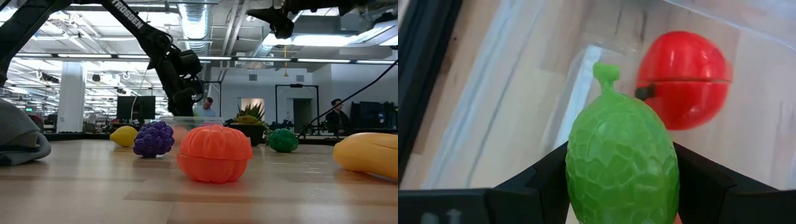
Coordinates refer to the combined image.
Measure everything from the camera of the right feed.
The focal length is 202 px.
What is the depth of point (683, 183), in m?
0.081
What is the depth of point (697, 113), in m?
0.109
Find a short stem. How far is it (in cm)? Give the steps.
Position in the image: (607, 75)
Edges: (596, 78), (618, 78)
Apparent size = 618 − 596 = 22 px
Actual size ≈ 1.1 cm
Depth = focal length × actual size / apparent size = 202 × 1.1 / 22 = 10.1 cm
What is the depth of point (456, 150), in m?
0.149
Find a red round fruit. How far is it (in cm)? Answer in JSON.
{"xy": [684, 78], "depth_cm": 10.7}
